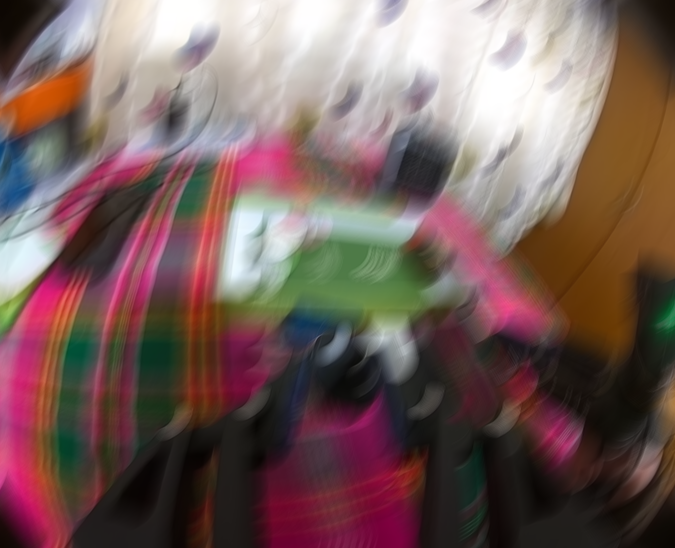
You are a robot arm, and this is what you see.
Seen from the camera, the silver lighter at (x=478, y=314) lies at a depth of 7.5 inches.
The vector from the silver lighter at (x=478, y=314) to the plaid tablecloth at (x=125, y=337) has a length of 10.8 inches.
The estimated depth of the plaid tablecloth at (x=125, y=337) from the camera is 5.5 inches.
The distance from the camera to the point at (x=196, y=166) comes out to 13.1 inches.
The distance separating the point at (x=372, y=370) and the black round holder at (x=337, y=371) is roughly 0.7 inches.
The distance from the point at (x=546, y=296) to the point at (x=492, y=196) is 18.3 inches.
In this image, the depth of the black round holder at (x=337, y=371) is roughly 4.4 inches.
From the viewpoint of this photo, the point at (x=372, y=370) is 4.6 inches away.
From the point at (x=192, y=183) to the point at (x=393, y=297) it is 11.8 inches.
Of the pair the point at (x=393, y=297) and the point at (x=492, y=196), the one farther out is the point at (x=492, y=196).
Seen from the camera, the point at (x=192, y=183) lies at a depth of 11.6 inches.
